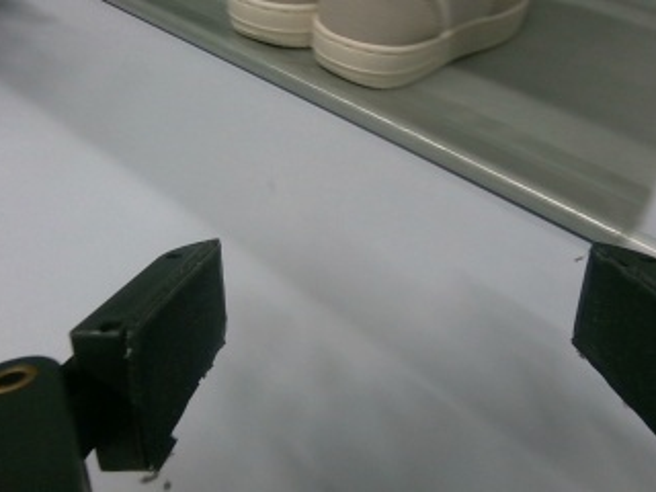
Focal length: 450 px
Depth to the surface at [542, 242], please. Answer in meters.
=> 0.162
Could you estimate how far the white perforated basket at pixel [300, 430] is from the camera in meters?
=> White perforated basket not found
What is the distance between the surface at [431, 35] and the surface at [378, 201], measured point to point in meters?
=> 0.096
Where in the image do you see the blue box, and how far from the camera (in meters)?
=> No blue box in view
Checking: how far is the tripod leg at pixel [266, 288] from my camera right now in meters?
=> Can't see any tripod leg
